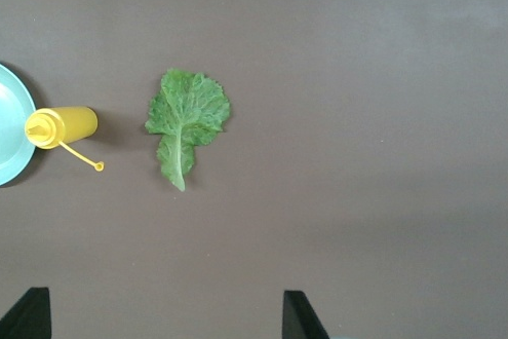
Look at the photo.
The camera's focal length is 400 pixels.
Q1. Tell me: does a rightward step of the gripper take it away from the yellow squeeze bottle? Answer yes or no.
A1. yes

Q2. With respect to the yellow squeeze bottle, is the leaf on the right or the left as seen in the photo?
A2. right

